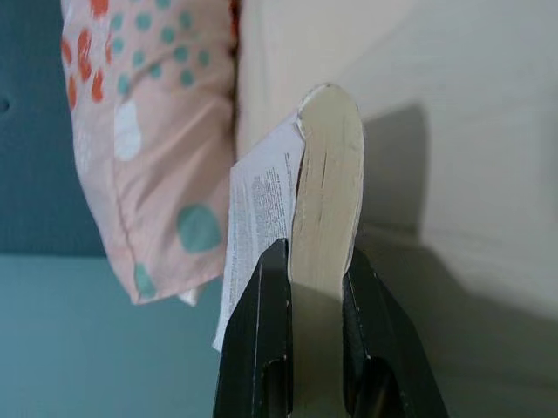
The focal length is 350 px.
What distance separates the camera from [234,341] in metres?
0.07

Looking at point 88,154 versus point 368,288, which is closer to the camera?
point 368,288

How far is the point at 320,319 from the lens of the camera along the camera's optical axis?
0.08 metres

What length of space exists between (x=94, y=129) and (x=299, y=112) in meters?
0.35

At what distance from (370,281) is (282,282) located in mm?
20

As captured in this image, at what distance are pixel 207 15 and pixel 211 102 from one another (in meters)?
0.09

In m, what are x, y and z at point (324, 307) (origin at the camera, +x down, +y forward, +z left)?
(0.023, 0.079, -0.010)

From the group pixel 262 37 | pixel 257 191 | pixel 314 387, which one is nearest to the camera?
pixel 314 387

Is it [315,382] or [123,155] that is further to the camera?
[123,155]

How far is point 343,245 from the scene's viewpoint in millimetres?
82

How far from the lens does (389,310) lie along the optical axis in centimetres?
7.3

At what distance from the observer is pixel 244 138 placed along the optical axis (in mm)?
366

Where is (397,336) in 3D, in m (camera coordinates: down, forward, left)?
(0.025, 0.068, -0.023)

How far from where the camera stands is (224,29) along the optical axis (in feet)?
1.28

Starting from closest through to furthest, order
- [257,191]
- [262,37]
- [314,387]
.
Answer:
[314,387] < [257,191] < [262,37]

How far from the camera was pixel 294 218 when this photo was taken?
0.08 meters

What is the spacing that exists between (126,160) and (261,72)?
0.499 feet

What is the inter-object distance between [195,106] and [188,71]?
35 millimetres

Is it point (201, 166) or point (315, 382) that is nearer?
point (315, 382)

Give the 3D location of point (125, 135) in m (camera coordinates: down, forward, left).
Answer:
(-0.067, 0.339, 0.147)

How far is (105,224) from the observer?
0.37 metres

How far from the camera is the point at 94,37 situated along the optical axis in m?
0.36

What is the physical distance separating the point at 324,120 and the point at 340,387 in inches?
2.43
